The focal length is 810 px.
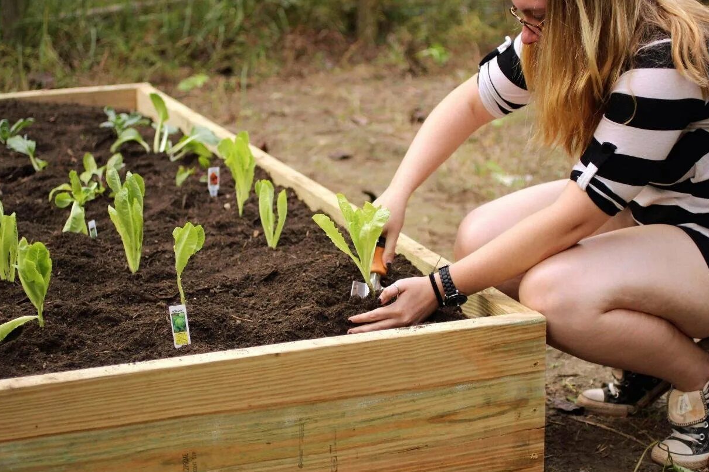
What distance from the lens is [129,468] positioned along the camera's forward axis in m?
1.54

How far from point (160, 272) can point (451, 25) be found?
17.2ft

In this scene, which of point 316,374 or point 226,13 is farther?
point 226,13

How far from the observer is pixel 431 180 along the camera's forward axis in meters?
4.10

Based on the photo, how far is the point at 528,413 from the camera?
175 centimetres

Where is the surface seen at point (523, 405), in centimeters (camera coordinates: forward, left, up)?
(174, -36, -37)

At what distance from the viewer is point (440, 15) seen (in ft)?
22.7

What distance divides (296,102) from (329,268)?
11.2 feet

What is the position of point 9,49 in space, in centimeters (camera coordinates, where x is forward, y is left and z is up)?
(529, 225, 122)

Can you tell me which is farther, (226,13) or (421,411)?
(226,13)

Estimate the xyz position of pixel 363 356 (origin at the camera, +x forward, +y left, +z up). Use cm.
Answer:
(161, -2, -24)

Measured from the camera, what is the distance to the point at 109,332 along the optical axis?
1823 mm

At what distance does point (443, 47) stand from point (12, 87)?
333 cm

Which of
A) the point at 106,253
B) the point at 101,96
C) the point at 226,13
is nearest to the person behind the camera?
the point at 106,253

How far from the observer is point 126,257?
2321 mm

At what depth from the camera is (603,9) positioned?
5.61 feet

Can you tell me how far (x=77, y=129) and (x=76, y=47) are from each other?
2417 mm

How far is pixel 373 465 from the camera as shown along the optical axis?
1677mm

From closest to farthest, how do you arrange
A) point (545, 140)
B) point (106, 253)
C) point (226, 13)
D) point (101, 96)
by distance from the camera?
point (545, 140) < point (106, 253) < point (101, 96) < point (226, 13)

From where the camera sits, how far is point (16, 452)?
1.49 m

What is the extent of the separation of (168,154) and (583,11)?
6.94 ft

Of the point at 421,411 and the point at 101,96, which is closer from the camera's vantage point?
the point at 421,411

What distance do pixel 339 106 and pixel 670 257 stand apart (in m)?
3.67
